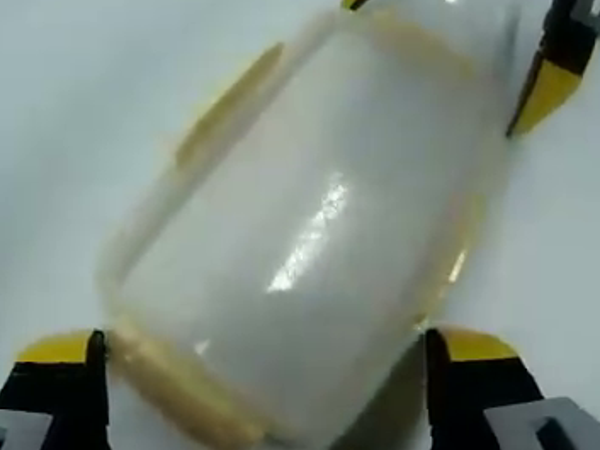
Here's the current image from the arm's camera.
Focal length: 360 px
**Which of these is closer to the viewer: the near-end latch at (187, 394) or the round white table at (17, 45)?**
the near-end latch

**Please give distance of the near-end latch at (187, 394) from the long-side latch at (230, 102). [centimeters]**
about 12.4 centimeters

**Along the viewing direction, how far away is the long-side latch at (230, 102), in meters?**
about 0.154 meters

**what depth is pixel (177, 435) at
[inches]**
about 4.6 inches

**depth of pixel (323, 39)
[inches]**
about 6.6 inches

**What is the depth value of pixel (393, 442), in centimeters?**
about 12.3 centimeters

